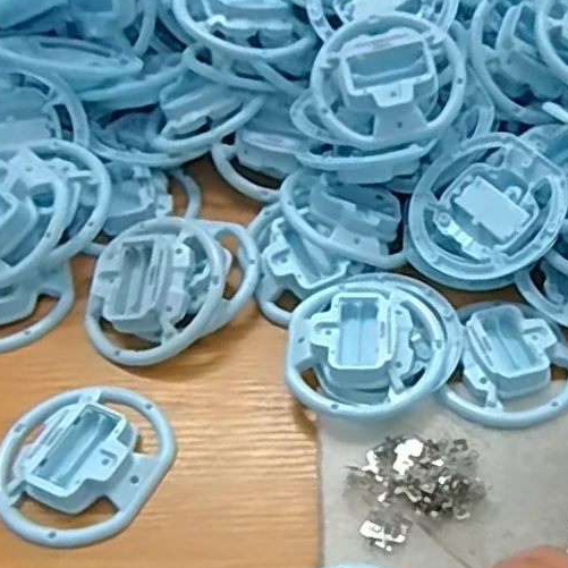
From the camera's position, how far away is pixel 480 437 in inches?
17.09

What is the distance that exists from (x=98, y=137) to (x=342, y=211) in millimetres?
212

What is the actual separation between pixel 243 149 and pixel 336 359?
0.678 feet

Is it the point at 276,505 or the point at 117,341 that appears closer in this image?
the point at 276,505

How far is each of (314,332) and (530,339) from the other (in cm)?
13.9

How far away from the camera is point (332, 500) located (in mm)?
417

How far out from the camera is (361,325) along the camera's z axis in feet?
1.540

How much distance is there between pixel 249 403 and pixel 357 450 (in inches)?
3.22

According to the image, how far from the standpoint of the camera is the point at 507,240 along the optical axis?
478 millimetres

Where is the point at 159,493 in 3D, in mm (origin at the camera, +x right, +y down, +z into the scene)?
(-72, 125, 443)

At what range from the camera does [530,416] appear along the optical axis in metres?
0.436

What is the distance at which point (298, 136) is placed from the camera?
575mm

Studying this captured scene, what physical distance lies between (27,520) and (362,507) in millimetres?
190

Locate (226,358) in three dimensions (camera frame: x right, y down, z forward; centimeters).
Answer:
(-3.7, 5.1, 50.5)

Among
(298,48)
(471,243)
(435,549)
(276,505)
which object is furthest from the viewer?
(298,48)

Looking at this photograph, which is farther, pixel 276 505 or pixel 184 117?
pixel 184 117

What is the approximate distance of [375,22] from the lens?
53.5 centimetres

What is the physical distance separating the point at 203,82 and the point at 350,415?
0.297m

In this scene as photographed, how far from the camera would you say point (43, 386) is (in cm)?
50.6

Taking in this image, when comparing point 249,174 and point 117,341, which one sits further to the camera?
point 249,174

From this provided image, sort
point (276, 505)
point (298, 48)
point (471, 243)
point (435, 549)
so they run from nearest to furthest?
point (435, 549) → point (276, 505) → point (471, 243) → point (298, 48)

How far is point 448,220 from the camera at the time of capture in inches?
19.99

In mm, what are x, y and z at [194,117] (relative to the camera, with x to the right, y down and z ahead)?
(-61, -119, 587)
